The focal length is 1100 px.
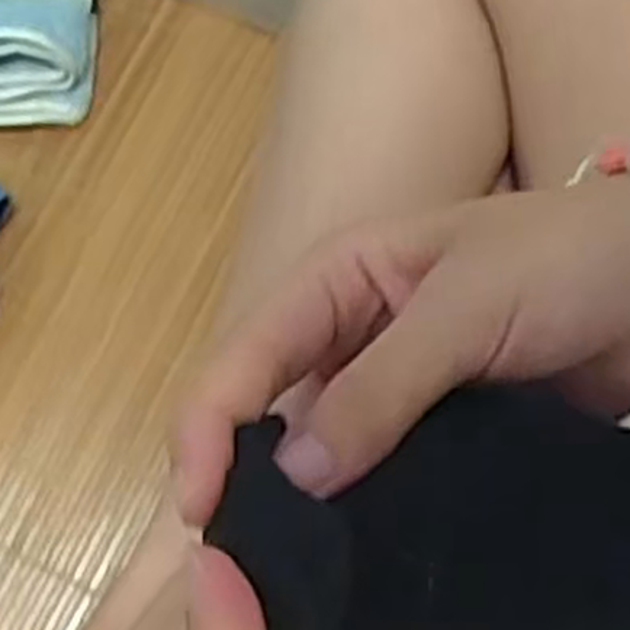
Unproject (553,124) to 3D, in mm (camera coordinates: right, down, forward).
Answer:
(101, -80, 472)

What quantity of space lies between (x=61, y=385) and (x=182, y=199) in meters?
0.11

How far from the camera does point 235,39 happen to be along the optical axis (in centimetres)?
56.1

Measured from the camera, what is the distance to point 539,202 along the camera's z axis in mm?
255

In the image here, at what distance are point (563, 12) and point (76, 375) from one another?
0.881 feet

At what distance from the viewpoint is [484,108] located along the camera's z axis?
0.47 m

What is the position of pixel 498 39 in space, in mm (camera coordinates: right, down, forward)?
(74, -110, 452)

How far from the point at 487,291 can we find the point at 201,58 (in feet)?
1.21

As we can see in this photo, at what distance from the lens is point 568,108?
0.47 metres

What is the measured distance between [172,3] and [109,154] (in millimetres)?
85

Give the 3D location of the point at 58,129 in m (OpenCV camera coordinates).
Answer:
(-0.127, -0.091, 0.545)

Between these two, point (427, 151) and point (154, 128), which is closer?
point (427, 151)

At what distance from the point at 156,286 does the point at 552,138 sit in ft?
0.65

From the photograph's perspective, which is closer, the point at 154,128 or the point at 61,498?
the point at 61,498

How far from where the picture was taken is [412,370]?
0.23m

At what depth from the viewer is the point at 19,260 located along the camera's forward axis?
20.89 inches

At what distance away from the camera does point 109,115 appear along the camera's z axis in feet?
1.82

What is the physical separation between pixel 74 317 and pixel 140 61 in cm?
13.7

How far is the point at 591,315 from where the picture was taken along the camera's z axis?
0.23m

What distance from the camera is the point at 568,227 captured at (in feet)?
0.81

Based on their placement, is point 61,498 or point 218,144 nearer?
point 61,498
